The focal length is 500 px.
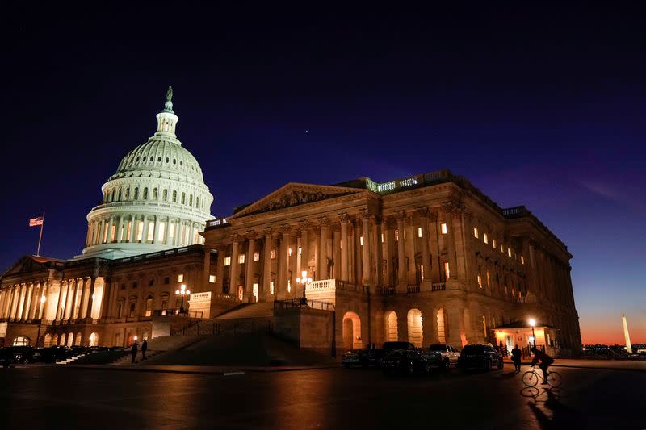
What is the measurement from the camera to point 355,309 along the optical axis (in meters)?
51.5

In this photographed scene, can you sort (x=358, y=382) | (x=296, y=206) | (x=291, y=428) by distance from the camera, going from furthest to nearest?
(x=296, y=206) > (x=358, y=382) > (x=291, y=428)

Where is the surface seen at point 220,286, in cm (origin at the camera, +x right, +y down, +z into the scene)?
(-1436, 1002, 6950)

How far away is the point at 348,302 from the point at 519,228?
31.7 metres

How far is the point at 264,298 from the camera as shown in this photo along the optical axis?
204ft

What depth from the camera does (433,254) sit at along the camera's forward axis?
55.1 metres

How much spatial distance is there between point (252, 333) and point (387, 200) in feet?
76.1

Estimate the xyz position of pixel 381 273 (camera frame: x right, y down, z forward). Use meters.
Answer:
(6.71, 6.76, 57.12)

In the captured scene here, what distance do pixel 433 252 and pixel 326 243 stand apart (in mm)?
12792

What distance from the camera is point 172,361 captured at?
136ft

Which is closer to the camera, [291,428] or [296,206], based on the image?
[291,428]

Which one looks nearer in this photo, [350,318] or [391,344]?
[391,344]

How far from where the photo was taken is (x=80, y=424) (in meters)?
11.3

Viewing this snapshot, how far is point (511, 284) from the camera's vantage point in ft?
219

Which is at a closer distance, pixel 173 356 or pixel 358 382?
pixel 358 382

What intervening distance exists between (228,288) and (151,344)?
2168cm

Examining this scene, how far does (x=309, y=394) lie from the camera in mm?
17828

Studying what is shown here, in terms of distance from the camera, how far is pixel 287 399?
16.0 metres

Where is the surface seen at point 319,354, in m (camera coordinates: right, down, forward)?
(-0.32, 12.20, 43.53)

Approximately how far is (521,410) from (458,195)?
143 ft

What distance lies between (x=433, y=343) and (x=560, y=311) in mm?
35658

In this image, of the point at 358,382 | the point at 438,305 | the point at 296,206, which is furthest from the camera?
the point at 296,206

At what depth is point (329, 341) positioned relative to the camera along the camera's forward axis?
154 ft
